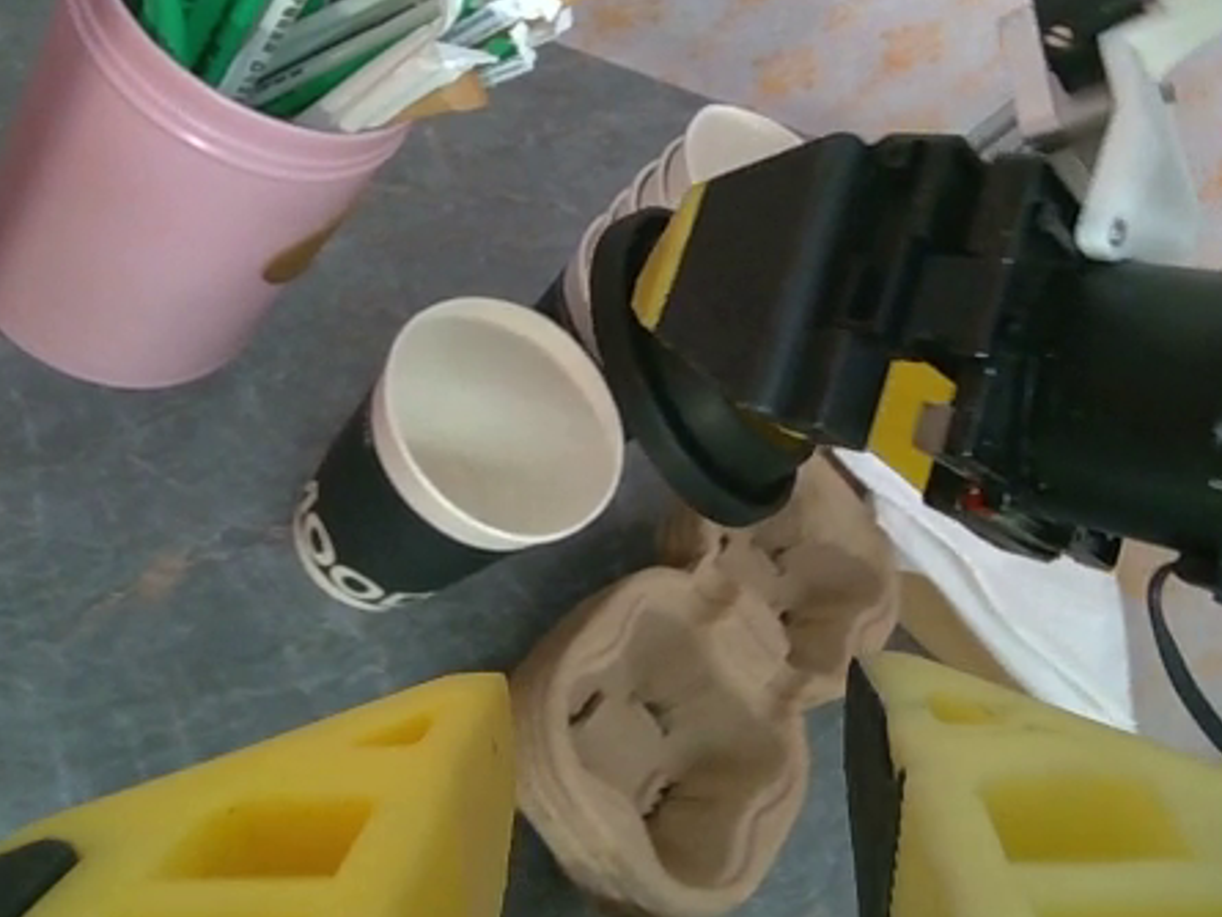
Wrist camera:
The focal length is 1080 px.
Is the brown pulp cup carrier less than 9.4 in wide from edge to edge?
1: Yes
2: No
1

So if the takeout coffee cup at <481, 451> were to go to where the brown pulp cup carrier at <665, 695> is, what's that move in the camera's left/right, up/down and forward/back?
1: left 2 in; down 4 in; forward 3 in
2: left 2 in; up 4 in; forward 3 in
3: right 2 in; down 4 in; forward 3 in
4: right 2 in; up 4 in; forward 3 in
3

